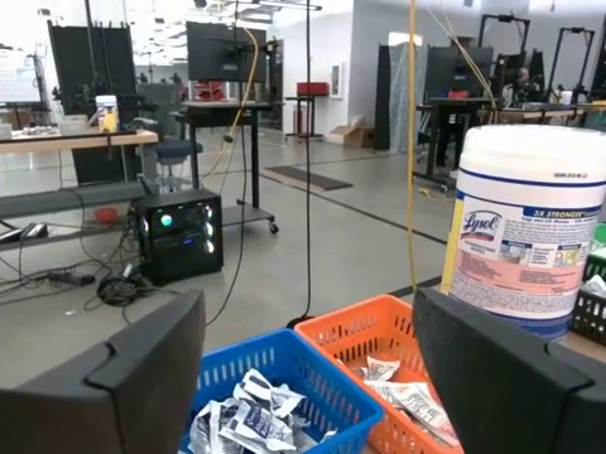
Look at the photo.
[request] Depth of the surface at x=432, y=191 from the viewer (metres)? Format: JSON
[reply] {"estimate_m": 4.334}
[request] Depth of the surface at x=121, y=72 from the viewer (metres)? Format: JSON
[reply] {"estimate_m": 2.396}
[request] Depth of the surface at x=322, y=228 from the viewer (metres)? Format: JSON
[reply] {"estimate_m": 3.230}
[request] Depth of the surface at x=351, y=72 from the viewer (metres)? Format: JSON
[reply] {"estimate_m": 6.061}
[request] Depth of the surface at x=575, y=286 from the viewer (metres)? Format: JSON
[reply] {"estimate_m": 0.340}
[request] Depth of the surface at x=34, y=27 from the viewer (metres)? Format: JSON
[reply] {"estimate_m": 3.757}
